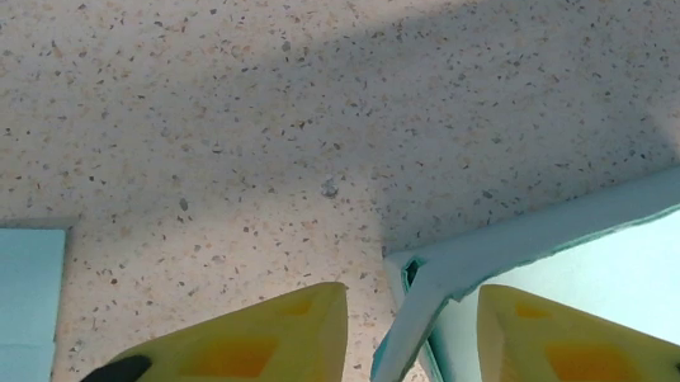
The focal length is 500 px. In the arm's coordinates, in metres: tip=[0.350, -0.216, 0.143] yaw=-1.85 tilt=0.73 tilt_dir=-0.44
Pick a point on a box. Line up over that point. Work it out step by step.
Box: pixel (660, 255)
Spot straight below the gripper: (373, 277)
Gap right in the image ≈ 0.068 m
Gap up in the image ≈ 0.009 m
Image right, in the arm's axes = (cos(yaw), sin(yaw)) = (cos(-1.85), sin(-1.85)) = (-0.276, -0.961)
Image up, in the arm's axes = (-sin(yaw), cos(yaw)) = (0.961, -0.276)
Move = gap right · image right + gap up · image up = 0.068 · (-0.276, -0.961) + 0.009 · (0.961, -0.276) = (-0.010, -0.068) m
Goal = tip + move = (0.350, -0.216) + (-0.010, -0.068) = (0.340, -0.284) m
Length of the move = √((-0.010)² + (-0.068)²) = 0.069 m
Lined up to begin with (within 0.02 m)? 0.069 ≥ 0.02, so no
